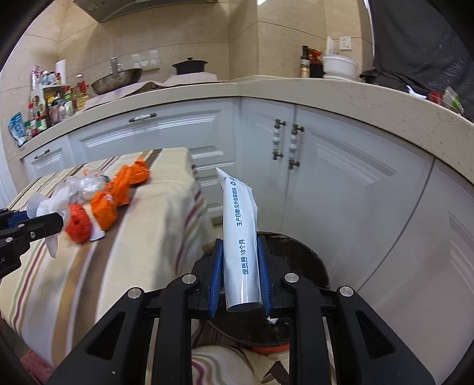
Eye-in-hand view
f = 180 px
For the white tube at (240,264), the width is 2.0 cm.
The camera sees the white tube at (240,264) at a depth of 9.7 cm.
